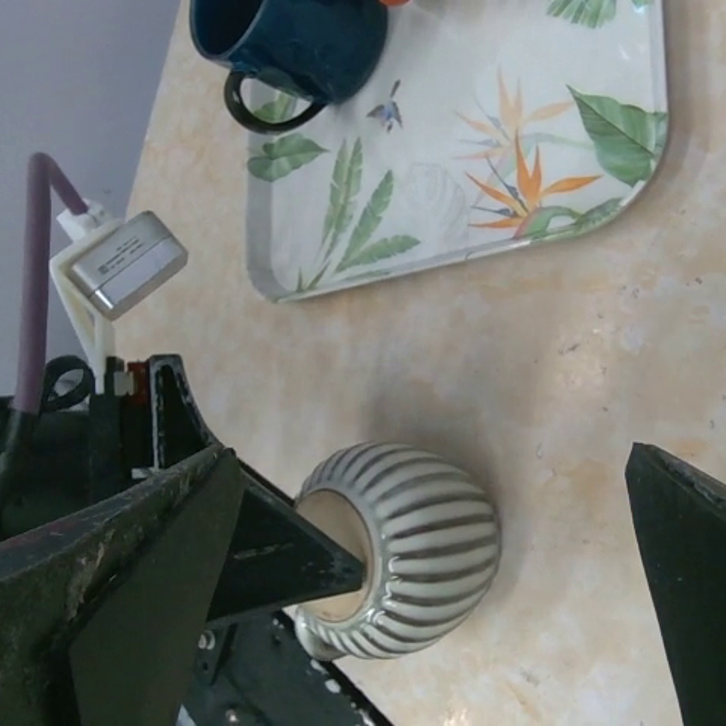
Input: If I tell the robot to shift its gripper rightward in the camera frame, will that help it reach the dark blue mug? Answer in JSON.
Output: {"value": "no"}
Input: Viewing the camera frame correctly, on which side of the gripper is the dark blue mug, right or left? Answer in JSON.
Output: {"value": "left"}
